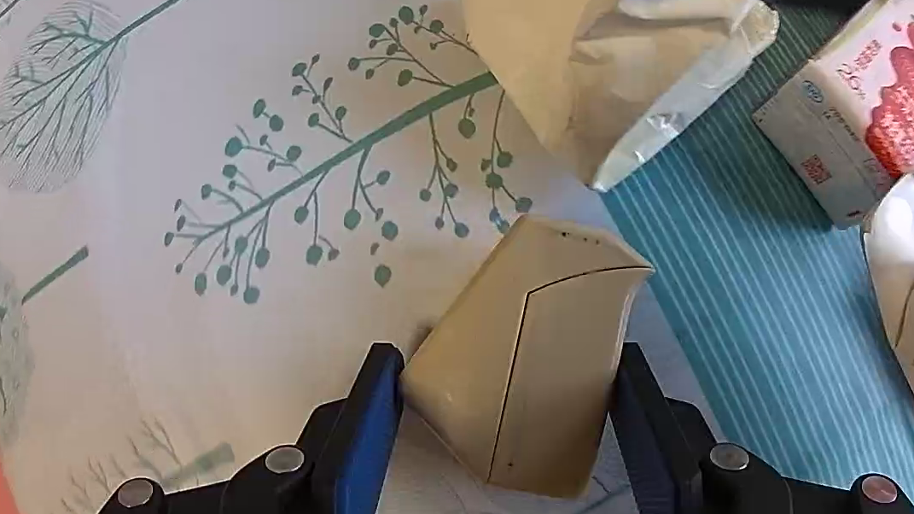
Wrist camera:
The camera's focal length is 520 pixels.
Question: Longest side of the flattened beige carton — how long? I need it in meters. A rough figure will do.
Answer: 0.06

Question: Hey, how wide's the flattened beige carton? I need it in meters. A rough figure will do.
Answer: 0.04

